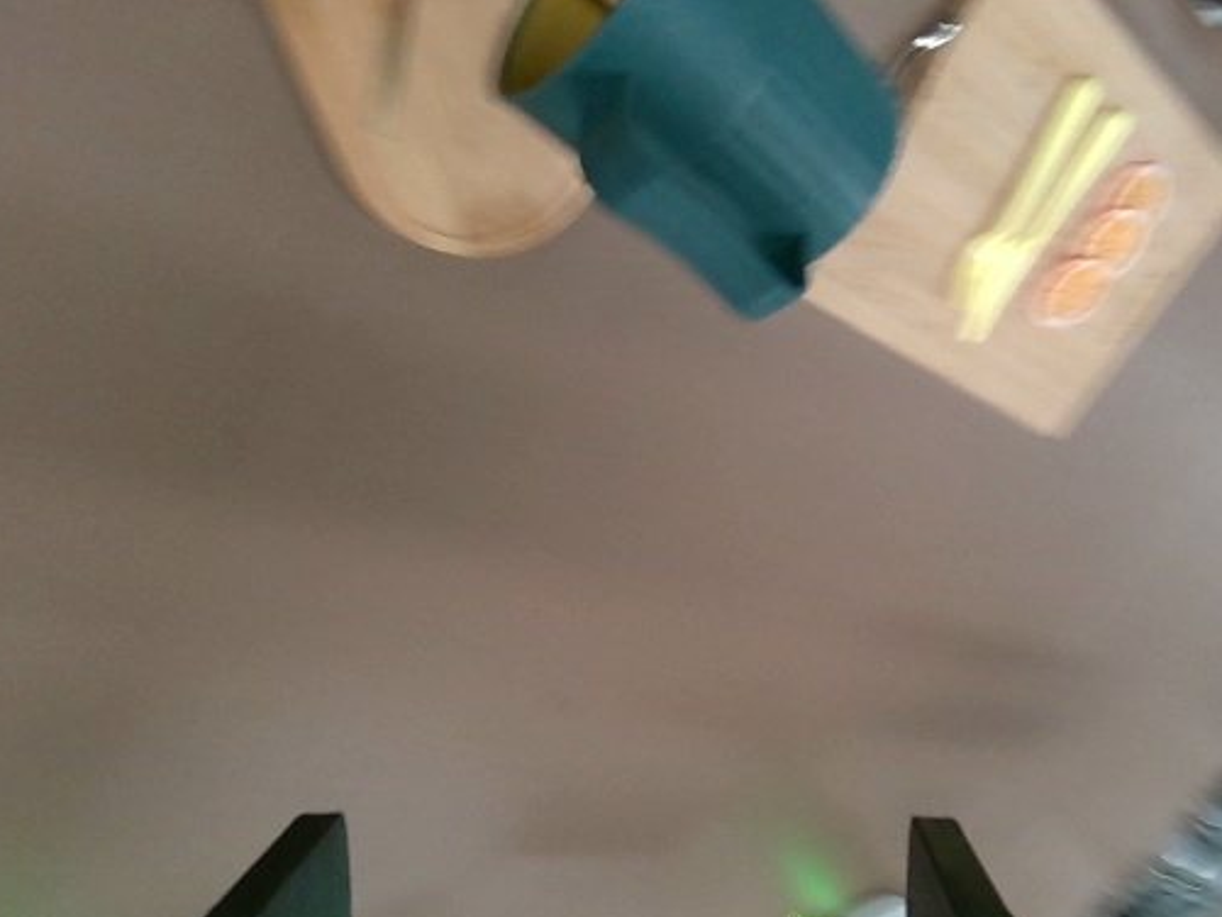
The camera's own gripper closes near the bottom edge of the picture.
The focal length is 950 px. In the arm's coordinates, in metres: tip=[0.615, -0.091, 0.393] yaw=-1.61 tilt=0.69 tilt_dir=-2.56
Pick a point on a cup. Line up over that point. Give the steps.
Cup: pixel (730, 130)
Where the gripper would land: (303, 209)
Error right in the image ≈ 0.090 m
Error up in the image ≈ 0.083 m
Image right, in the arm's axes = (cos(yaw), sin(yaw)) = (cos(-1.61), sin(-1.61)) = (-0.039, -0.999)
Image up, in the arm's axes = (-sin(yaw), cos(yaw)) = (0.999, -0.039)
Move = error right × image right + error up × image up = 0.090 × (-0.039, -0.999) + 0.083 × (0.999, -0.039) = (0.079, -0.093) m
Target = tip + move = (0.615, -0.091) + (0.079, -0.093) = (0.694, -0.184) m
Distance to move = √(0.079² + (-0.093)²) = 0.122 m
Lined up already (within 0.02 m)? 0.122 ≥ 0.02, so no
